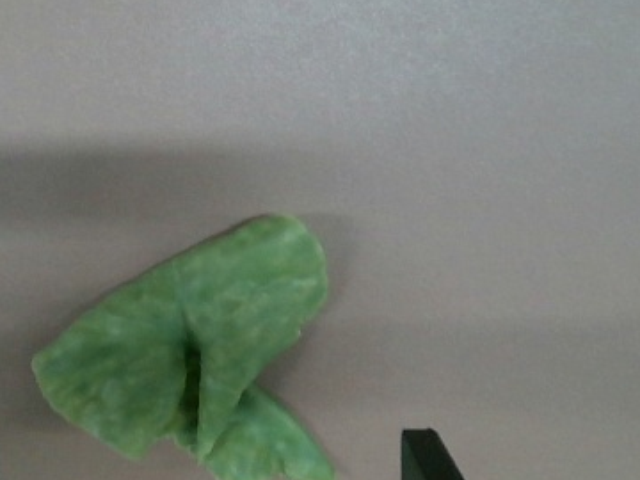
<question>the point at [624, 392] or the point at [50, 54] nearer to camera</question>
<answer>the point at [50, 54]</answer>
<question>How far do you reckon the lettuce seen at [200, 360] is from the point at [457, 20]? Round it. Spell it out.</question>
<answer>sixteen centimetres</answer>
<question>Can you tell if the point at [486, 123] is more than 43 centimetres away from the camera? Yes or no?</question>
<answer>no</answer>
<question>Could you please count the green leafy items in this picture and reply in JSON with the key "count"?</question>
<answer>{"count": 1}</answer>
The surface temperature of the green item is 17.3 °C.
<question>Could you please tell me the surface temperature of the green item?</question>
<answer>The surface temperature of the green item is 17.3 °C.</answer>
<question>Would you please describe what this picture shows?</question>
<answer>A crumpled, green, leaf-like item lies on a plain grey surface, with a small dark object poking in at the bottom edge.</answer>
